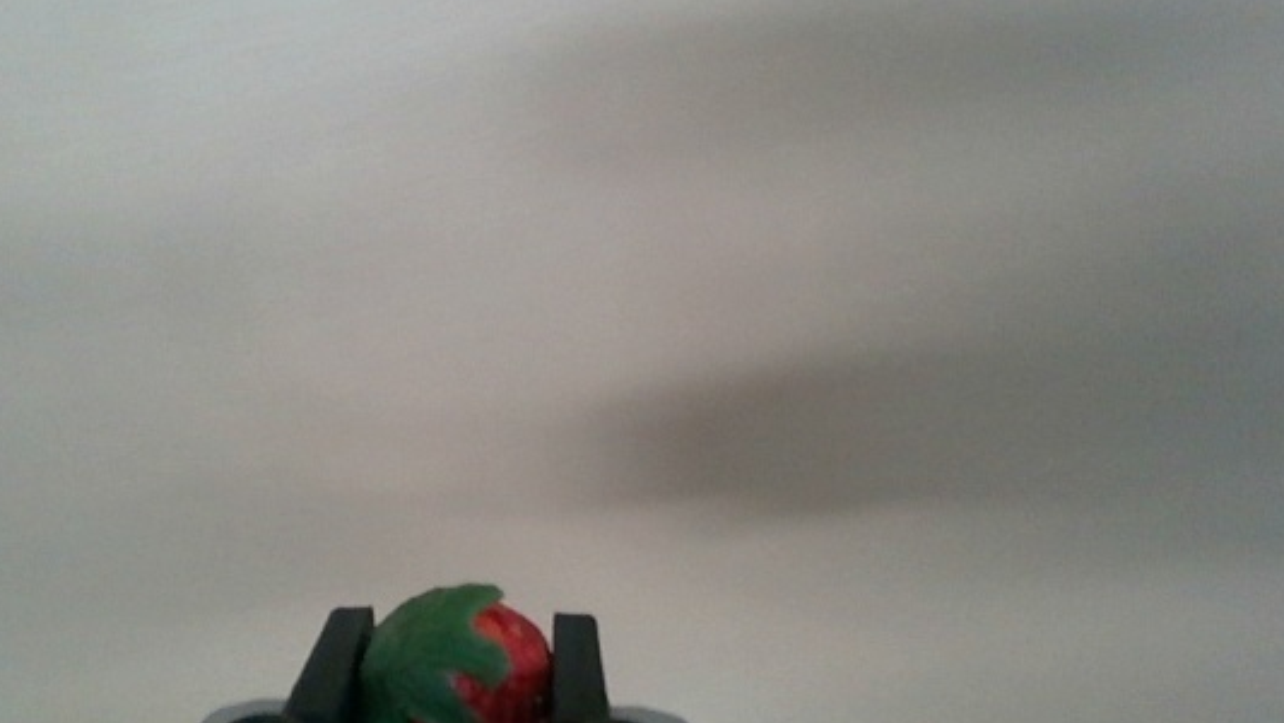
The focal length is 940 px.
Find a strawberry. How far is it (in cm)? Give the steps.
Location: (456, 666)
Edges: (362, 700), (550, 700)
Size in the image = 550 - 362 = 188 px
True size: about 2.7 cm
Depth = focal length * true size / size in the image = 940 * 2.7 / 188 = 13.5 cm
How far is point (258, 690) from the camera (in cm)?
28.8
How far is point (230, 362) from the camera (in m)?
0.25
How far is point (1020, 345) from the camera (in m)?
0.21
